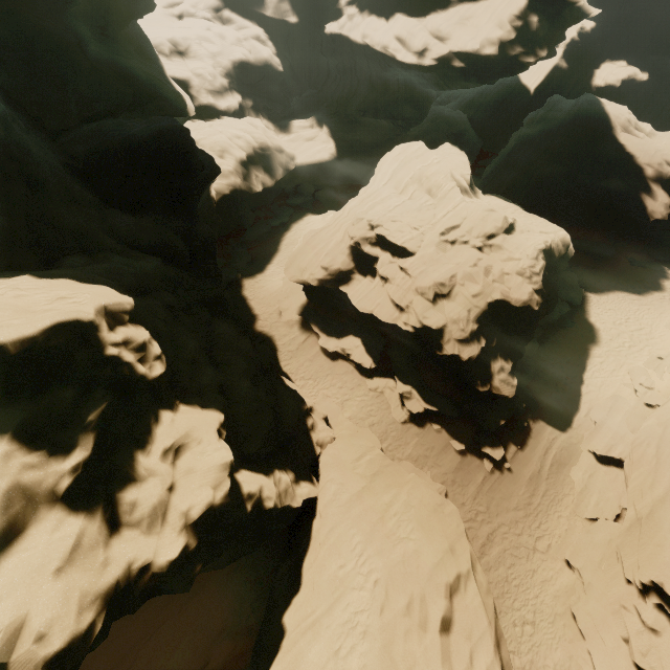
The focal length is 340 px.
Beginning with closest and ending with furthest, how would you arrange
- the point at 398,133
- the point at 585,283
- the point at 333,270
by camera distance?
the point at 333,270, the point at 585,283, the point at 398,133

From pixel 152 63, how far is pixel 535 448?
105ft

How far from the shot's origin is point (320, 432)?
14.6 meters

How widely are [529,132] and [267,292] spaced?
1282 inches

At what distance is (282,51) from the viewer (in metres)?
38.0

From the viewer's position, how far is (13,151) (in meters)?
10.6

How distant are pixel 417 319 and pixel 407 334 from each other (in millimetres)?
2330

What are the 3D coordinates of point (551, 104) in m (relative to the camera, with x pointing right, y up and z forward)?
(23.57, 25.17, 36.53)

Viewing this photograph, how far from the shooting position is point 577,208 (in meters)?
30.7

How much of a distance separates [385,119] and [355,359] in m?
30.5

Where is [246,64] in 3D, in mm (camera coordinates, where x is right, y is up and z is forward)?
(-9135, 27945, 34594)

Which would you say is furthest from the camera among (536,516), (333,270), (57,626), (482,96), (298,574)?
(482,96)

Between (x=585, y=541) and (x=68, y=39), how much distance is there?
33216 millimetres

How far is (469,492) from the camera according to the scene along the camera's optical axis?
16047 millimetres

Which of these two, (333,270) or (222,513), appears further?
(333,270)

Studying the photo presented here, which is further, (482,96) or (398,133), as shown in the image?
(482,96)

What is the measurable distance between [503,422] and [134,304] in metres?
17.2

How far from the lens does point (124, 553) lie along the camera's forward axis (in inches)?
277

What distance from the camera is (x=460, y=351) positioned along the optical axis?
16.9m

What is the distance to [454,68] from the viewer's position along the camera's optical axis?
26.6 metres

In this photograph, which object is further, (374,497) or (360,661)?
(374,497)

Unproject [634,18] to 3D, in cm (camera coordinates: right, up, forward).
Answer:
(4032, 4257, 4503)

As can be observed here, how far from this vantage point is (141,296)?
11992 mm
